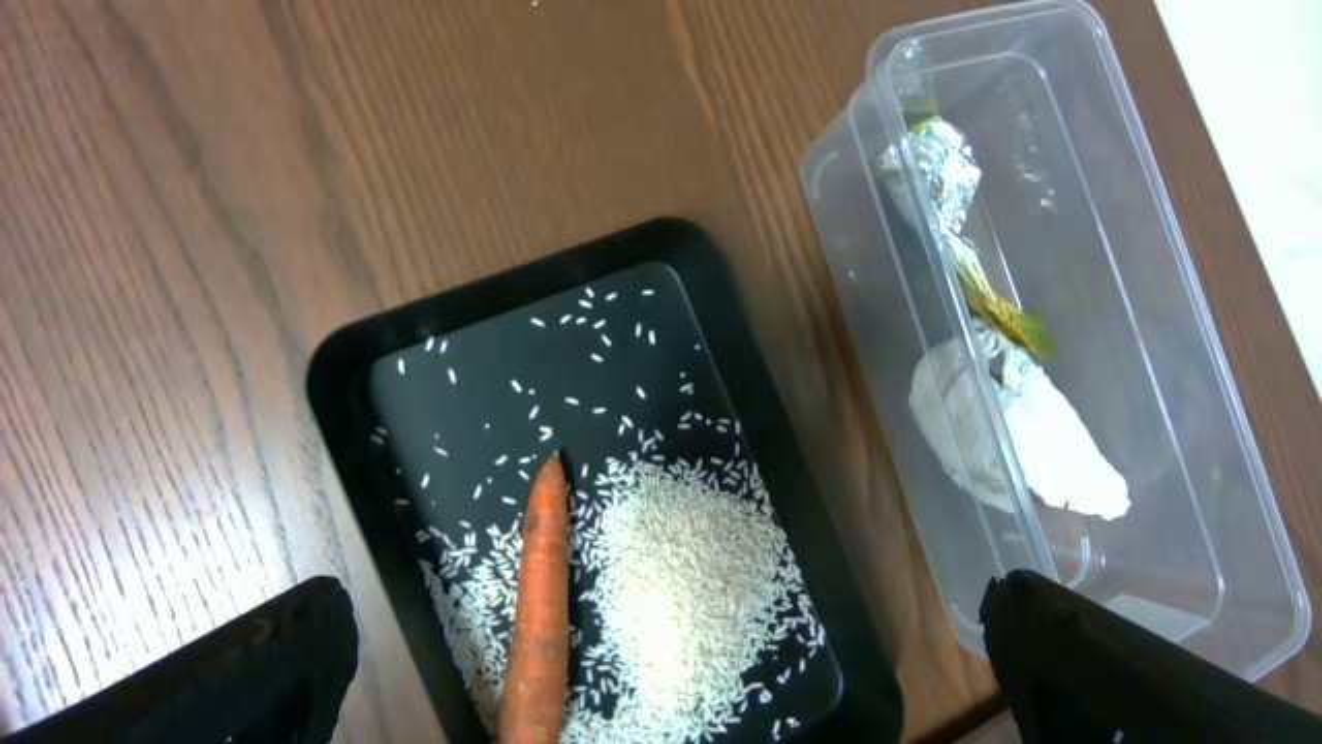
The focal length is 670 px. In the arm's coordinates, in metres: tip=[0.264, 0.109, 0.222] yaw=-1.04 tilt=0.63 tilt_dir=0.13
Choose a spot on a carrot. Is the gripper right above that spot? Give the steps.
Carrot: pixel (540, 652)
Where the gripper would land: (528, 502)
Offset right in the picture ≈ 0.006 m
Offset up in the picture ≈ -0.063 m
Picture right, in the arm's axes = (cos(yaw), sin(yaw)) = (cos(-1.04), sin(-1.04)) = (0.506, -0.862)
Picture up, in the arm's axes = (-sin(yaw), cos(yaw)) = (0.862, 0.506)
Move = offset right × picture right + offset up × picture up = 0.006 × (0.506, -0.862) + (-0.063) × (0.862, 0.506) = (-0.051, -0.037) m
New position = tip + move = (0.264, 0.109) + (-0.051, -0.037) = (0.213, 0.072) m
Length of the move = √((-0.051)² + (-0.037)²) = 0.063 m
Lined up (within 0.02 m)? 0.063 ≥ 0.02, so no
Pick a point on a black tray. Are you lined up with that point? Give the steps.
Black tray: pixel (465, 416)
Where the gripper would land: (528, 502)
Offset right in the picture ≈ -0.029 m
Offset up in the picture ≈ 0.038 m
Picture right, in the arm's axes = (cos(yaw), sin(yaw)) = (cos(-1.04), sin(-1.04)) = (0.506, -0.862)
Picture up, in the arm's axes = (-sin(yaw), cos(yaw)) = (0.862, 0.506)
Move = offset right × picture right + offset up × picture up = -0.029 × (0.506, -0.862) + 0.038 × (0.862, 0.506) = (0.018, 0.044) m
New position = tip + move = (0.264, 0.109) + (0.018, 0.044) = (0.282, 0.153) m
Length of the move = √(0.018² + 0.044²) = 0.048 m
Lined up (within 0.02 m)? 0.048 ≥ 0.02, so no
